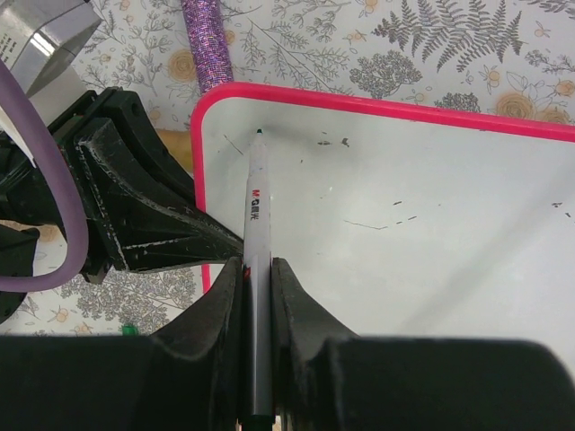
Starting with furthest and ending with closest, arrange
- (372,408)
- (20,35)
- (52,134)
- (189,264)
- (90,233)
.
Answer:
(189,264) → (90,233) → (52,134) → (20,35) → (372,408)

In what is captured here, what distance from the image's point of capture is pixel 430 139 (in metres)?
0.200

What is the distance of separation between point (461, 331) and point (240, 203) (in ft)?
0.627

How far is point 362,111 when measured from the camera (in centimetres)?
19.2

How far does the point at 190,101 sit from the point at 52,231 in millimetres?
212

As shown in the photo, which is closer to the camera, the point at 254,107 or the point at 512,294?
the point at 254,107

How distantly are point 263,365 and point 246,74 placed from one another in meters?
0.388

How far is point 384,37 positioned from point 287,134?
29.8cm

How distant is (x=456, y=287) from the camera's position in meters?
0.264

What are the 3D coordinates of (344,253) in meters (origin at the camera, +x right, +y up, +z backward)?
(0.036, -0.025, -0.255)

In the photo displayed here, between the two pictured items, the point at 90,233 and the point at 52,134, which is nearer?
the point at 52,134

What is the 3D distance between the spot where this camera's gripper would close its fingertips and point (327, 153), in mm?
87

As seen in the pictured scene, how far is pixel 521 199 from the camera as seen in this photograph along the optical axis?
0.713 ft

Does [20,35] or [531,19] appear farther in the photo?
[531,19]

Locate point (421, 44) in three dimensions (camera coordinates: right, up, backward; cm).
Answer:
(14.5, 18.6, -43.3)

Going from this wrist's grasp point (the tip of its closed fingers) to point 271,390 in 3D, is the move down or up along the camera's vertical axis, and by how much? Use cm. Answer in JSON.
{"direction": "down", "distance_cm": 2.2}

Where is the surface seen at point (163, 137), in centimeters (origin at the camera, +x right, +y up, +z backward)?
(-12.6, 7.9, -38.7)

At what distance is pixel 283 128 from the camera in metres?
0.201

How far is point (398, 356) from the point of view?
0.034m

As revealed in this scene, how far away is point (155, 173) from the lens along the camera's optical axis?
22.6cm

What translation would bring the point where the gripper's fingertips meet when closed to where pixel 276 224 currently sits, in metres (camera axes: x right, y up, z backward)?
(0.004, 0.015, -0.093)

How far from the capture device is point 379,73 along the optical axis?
0.430 meters

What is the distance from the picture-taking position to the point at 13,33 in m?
0.147

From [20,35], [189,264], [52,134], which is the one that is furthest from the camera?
[189,264]

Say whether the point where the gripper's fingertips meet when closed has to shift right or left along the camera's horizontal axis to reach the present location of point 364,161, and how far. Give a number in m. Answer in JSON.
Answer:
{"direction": "right", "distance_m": 0.052}

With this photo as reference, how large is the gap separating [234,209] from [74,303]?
28.7cm

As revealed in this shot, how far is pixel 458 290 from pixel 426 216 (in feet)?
0.227
